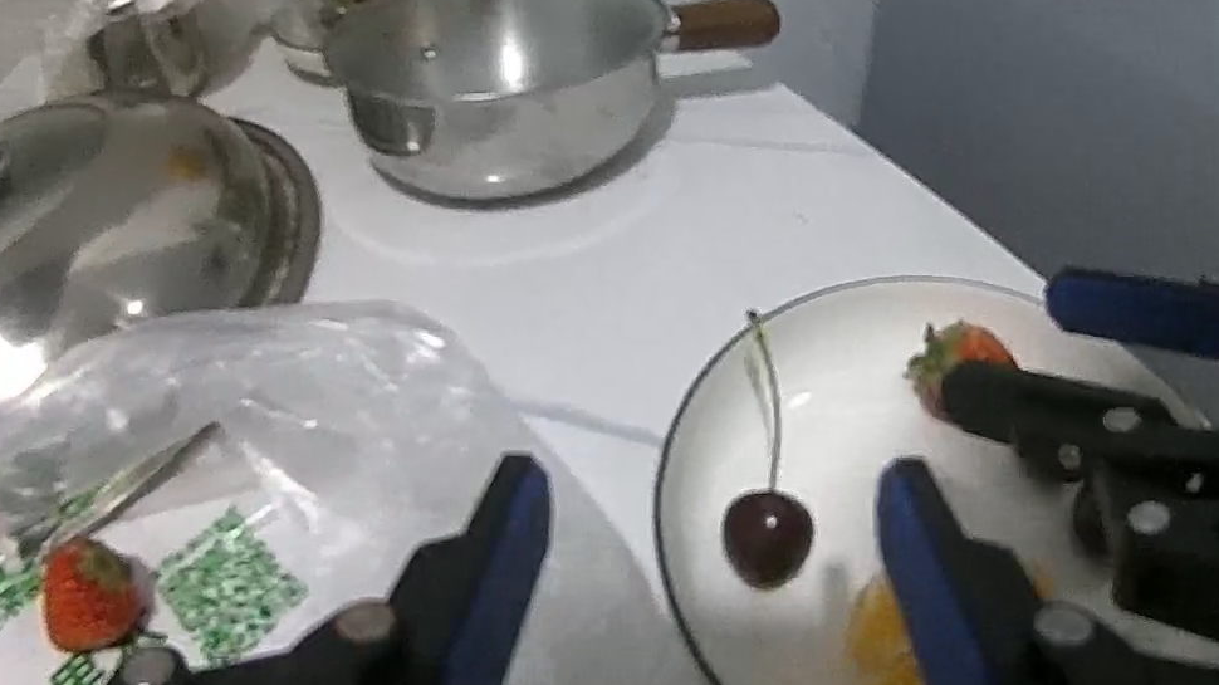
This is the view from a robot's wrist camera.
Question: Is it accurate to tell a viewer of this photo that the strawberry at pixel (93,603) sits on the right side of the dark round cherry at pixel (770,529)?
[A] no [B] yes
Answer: A

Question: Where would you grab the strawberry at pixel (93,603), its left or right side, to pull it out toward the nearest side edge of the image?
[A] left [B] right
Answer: A

